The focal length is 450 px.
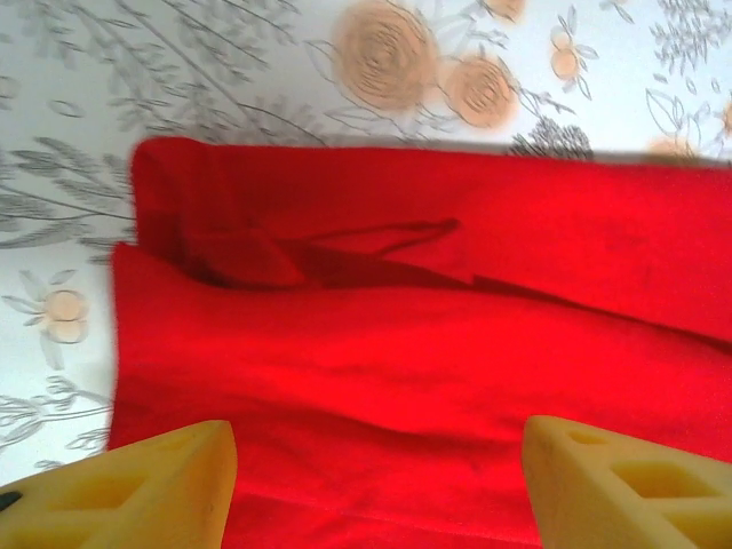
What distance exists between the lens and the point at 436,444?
178 mm

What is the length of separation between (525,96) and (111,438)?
0.201 metres

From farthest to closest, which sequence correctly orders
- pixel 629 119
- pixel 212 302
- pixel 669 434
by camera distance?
pixel 669 434 → pixel 629 119 → pixel 212 302

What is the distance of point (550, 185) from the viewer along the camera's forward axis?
18.2 centimetres

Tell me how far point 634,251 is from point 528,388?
80mm

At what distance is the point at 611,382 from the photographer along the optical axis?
20.5cm

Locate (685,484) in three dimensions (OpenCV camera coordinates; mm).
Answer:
(48, 31, 66)

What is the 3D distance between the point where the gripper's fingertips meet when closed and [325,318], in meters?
0.063

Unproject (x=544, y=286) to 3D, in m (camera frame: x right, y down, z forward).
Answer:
(0.075, 0.005, 0.190)

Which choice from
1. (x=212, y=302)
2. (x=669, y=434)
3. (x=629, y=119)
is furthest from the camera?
(x=669, y=434)

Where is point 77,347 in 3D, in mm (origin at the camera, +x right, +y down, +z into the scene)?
(-95, 23, 143)

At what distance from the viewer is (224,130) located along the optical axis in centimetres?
15.0

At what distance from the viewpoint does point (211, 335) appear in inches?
5.54

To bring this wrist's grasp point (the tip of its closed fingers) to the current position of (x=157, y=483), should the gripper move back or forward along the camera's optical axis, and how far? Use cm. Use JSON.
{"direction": "back", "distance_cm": 2.8}

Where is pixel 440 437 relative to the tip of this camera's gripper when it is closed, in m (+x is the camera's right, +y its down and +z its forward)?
(0.027, 0.031, 0.086)

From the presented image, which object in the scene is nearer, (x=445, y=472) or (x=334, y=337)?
(x=334, y=337)

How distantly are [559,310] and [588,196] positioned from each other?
5.0 centimetres

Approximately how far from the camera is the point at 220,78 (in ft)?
0.487

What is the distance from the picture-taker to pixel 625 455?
2.80 inches

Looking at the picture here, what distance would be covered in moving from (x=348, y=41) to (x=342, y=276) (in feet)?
0.277

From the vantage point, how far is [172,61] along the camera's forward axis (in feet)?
0.472

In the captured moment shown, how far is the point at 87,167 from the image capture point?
0.458 ft

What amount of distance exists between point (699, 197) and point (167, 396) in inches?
9.49

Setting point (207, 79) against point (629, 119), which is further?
point (629, 119)

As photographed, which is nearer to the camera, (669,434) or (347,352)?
(347,352)

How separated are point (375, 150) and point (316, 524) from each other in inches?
5.68

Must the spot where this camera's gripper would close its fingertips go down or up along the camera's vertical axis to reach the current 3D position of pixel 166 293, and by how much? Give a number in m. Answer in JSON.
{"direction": "up", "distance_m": 0.029}
